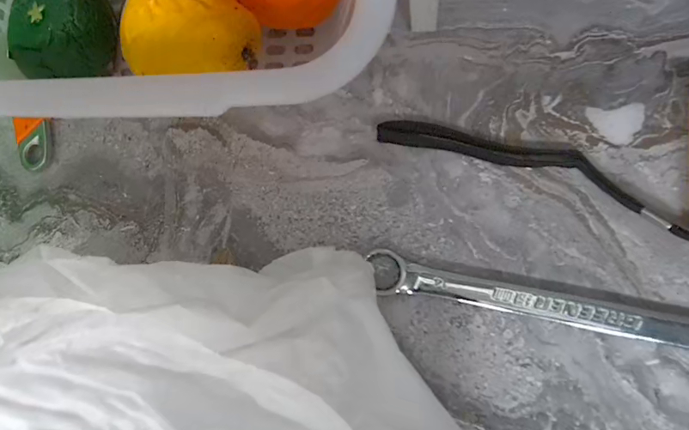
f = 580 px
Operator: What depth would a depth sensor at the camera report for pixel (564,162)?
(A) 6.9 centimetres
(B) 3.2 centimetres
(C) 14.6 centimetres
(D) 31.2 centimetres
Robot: (D) 31.2 centimetres
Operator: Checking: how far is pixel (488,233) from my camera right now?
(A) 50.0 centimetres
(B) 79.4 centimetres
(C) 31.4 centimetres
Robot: (C) 31.4 centimetres
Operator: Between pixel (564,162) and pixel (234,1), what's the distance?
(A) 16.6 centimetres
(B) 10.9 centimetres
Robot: (A) 16.6 centimetres
